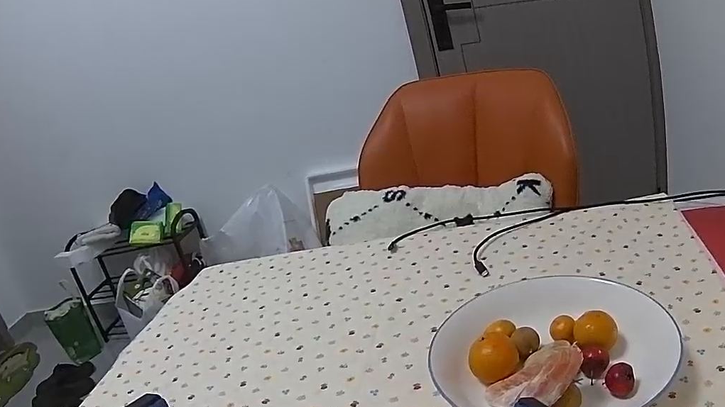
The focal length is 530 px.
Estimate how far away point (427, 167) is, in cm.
110.4
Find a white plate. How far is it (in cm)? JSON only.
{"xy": [650, 344], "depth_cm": 37.2}
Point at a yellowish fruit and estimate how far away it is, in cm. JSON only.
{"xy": [596, 328], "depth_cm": 39.4}
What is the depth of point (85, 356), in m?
2.22
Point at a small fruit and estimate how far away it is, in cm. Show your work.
Position in the image: (493, 357)
Endpoints: (470, 369), (515, 347)
Span in pixels = sqrt((515 - 470)^2 + (369 - 347)^2) = 50 px
Physical span: about 4.0 cm
Distance = focal length * physical span / span in pixels = 530 * 4.0 / 50 = 42.4 cm
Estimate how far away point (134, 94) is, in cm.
199.2
